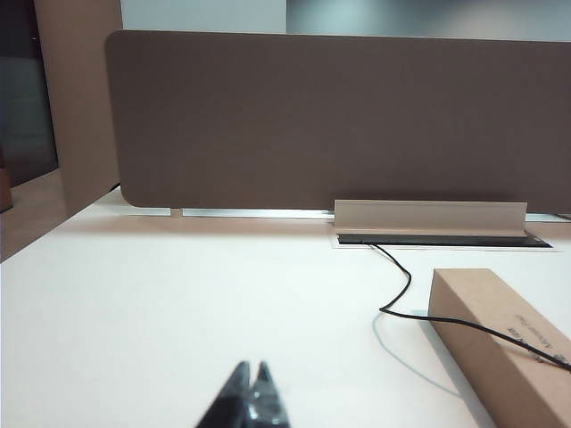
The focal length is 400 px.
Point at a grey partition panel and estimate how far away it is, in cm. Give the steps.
Pixel: (339, 120)
Edge pixels: (337, 199), (339, 37)
Size in the image = √((339 - 337)² + (199 - 37)²) = 162 px
Real size ≈ 29.4 cm
Distance = focal length × real size / size in the image = 400 × 29.4 / 162 = 72.6 cm
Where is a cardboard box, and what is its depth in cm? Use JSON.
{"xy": [500, 342], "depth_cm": 33.5}
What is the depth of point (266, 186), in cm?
79.9
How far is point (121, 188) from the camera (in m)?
0.808
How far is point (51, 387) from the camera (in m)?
0.364
